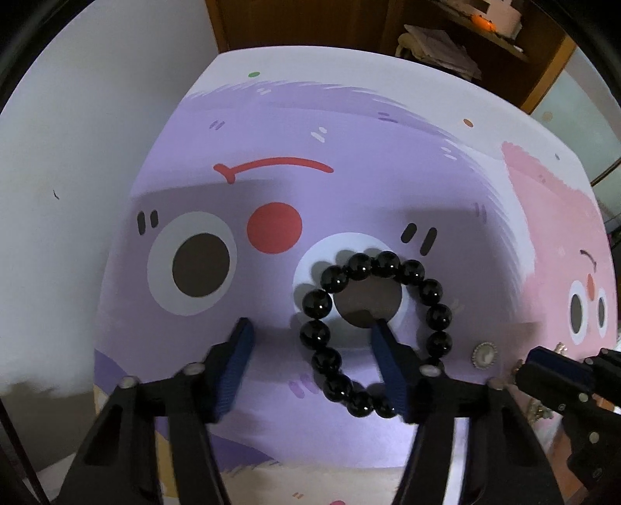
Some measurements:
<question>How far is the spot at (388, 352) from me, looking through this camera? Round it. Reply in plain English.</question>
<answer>Somewhere near 0.09 m.</answer>
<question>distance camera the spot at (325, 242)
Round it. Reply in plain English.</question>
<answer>Around 0.14 m.</answer>
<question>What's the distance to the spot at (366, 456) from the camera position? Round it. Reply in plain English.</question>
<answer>0.10 m.</answer>
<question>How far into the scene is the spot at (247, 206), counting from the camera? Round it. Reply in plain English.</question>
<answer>The spot at (247, 206) sits about 0.14 m away.</answer>
